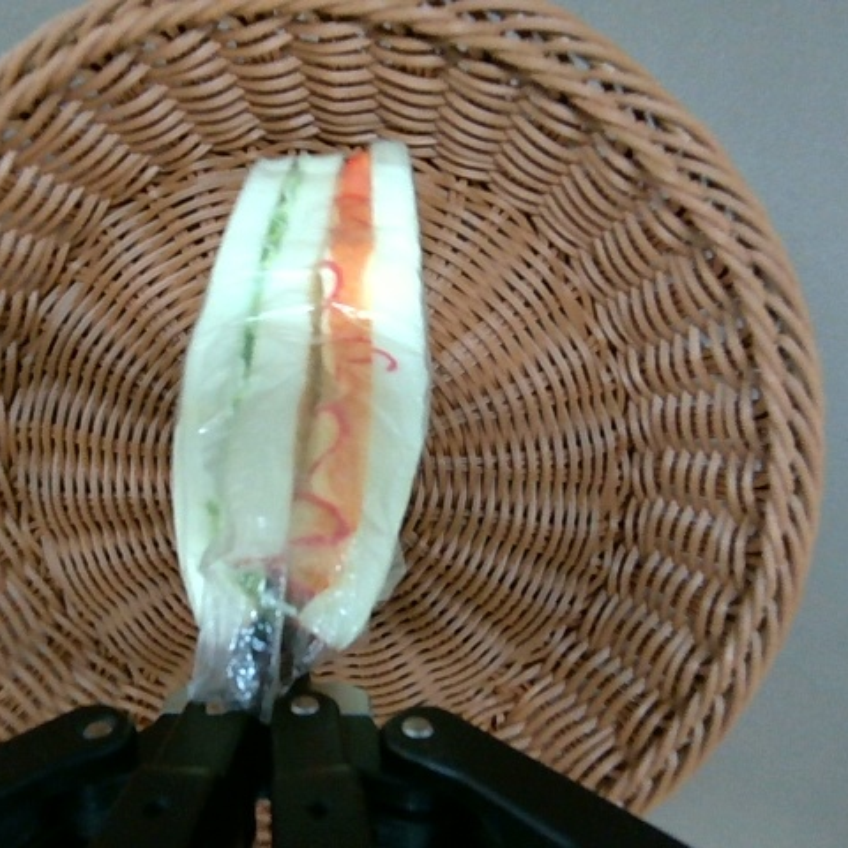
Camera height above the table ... 247 millimeters
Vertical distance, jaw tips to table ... 99 millimeters
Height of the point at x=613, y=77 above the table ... 59 millimeters
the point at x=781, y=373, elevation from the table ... 62 millimeters
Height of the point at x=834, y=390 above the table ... 0 millimeters
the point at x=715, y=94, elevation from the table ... 0 millimeters
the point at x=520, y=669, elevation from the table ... 16 millimeters
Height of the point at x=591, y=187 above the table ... 40 millimeters
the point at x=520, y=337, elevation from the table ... 17 millimeters
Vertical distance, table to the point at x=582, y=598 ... 16 millimeters
